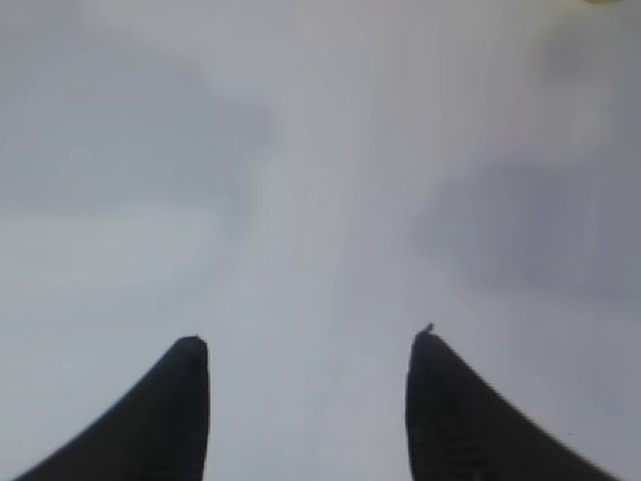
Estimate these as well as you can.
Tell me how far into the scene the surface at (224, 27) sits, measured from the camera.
266 mm
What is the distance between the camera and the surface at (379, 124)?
277 mm
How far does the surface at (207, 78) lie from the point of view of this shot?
267 mm
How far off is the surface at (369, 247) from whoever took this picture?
281 mm
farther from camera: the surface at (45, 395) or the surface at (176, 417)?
The surface at (45, 395)
